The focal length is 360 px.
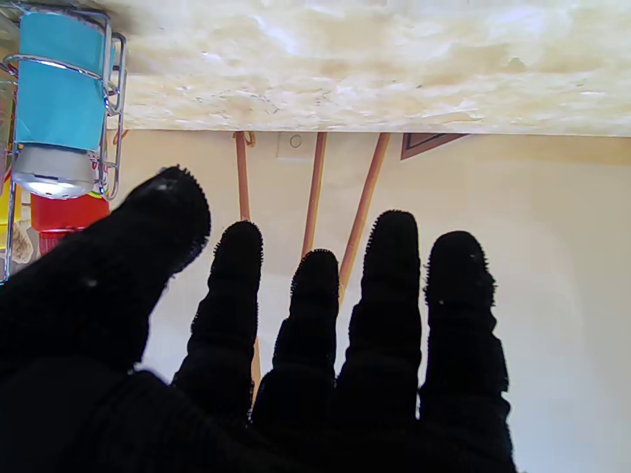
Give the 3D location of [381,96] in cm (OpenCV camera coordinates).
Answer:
(4.8, -10.4, 27.5)

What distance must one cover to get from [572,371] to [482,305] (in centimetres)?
31.5

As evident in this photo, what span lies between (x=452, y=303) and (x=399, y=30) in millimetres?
139

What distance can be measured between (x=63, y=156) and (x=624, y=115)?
14.50 inches

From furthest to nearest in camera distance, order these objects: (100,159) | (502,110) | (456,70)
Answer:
1. (502,110)
2. (456,70)
3. (100,159)

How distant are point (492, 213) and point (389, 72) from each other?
203 millimetres

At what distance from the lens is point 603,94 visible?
0.813 feet

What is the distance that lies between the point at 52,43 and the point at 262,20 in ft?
0.341

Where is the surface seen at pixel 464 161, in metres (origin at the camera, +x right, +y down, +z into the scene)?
(0.145, -0.074, 0.376)

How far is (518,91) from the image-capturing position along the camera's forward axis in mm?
251

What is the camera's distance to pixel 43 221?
0.737 feet

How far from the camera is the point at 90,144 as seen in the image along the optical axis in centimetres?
17.8

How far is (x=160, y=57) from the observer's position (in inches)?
8.81

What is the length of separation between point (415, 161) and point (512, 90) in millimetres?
141

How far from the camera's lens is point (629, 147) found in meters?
0.344

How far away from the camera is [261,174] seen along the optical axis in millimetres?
430

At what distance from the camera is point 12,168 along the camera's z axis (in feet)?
0.551

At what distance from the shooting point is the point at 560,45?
0.616 feet

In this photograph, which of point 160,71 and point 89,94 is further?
point 160,71

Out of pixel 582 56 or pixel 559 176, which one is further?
pixel 559 176

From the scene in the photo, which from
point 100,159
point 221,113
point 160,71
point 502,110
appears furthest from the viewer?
point 221,113

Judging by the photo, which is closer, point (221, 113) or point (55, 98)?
point (55, 98)

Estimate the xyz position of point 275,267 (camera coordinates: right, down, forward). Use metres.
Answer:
(-0.049, 0.037, 0.420)
